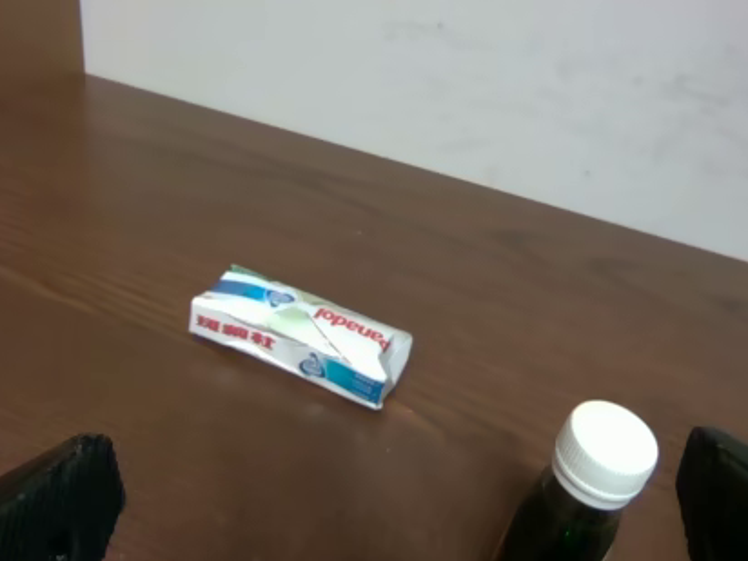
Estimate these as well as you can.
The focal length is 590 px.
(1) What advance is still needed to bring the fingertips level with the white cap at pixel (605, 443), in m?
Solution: roughly 0.069 m
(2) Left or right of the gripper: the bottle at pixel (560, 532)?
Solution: right
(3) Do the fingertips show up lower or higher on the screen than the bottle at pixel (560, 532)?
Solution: higher
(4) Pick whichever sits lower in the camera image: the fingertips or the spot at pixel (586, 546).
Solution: the spot at pixel (586, 546)
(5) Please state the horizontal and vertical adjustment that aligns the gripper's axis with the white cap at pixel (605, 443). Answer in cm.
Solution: right: 7.0 cm and down: 6.3 cm
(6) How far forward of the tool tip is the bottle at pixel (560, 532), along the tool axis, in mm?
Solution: roughly 62 mm
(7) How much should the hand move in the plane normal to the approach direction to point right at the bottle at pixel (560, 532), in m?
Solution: right: 0.058 m and down: 0.095 m
